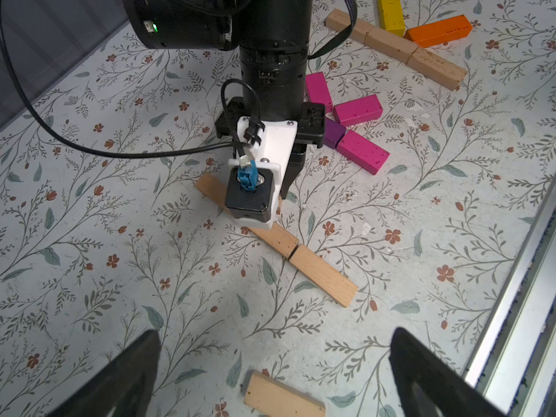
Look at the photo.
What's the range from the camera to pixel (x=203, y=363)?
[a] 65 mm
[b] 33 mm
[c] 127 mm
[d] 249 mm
d
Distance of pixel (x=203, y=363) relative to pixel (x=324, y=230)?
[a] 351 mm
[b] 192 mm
b
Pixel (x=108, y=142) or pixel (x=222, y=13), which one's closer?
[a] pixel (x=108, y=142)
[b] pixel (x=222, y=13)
b
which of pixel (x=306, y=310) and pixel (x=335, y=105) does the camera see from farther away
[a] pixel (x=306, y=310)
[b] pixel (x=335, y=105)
b
